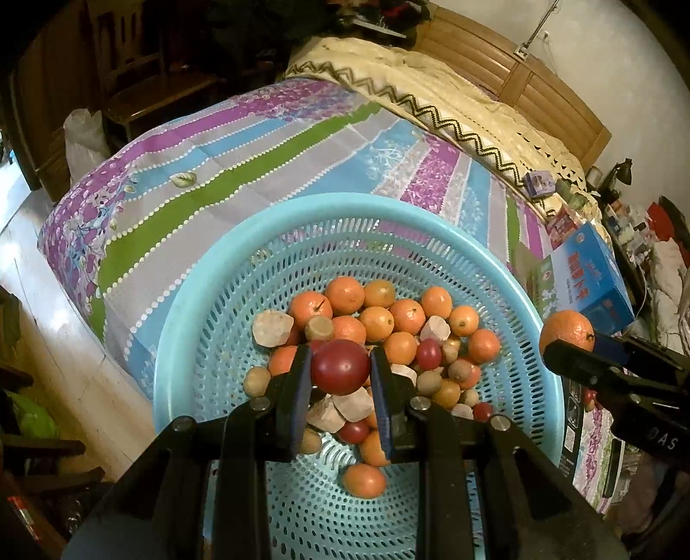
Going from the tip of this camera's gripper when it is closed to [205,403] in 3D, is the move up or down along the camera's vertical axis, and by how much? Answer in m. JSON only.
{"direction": "down", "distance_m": 0.038}

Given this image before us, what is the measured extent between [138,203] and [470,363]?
45.1cm

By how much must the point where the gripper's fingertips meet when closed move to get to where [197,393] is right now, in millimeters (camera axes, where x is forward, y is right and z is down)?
(0, -87, 28)

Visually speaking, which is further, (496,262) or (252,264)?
(496,262)

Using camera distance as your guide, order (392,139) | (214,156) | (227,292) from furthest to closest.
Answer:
(392,139) → (214,156) → (227,292)

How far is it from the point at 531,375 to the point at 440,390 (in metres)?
0.11

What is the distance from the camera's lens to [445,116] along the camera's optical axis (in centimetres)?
61.9

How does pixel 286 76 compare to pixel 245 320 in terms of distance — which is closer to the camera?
pixel 245 320

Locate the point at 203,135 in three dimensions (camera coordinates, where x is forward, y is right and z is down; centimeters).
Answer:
(37.0, -25.2, -27.1)

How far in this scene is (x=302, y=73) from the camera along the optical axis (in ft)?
2.15

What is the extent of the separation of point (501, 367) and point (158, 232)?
0.43 meters

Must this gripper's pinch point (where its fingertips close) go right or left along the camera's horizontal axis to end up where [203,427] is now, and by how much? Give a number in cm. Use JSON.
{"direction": "left", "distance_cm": 4.6}

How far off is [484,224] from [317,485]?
0.53 meters

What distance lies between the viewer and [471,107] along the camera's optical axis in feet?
2.49

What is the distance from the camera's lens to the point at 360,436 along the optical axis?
204mm

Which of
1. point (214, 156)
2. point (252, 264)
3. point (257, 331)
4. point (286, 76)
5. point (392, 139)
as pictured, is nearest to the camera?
point (252, 264)

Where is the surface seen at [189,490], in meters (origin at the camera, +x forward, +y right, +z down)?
(0.044, -0.040, 0.052)

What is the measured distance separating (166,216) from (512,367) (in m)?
0.45

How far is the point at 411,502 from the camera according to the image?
0.19 m

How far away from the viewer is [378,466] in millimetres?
194

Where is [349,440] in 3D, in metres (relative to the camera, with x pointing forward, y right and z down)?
(0.204, 0.004, 0.135)

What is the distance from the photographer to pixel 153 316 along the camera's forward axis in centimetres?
21.0

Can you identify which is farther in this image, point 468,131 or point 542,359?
point 468,131

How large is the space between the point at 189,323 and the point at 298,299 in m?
0.12

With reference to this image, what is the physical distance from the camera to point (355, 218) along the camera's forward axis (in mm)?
248

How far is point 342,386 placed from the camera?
110 mm

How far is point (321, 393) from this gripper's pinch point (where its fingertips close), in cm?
9.8
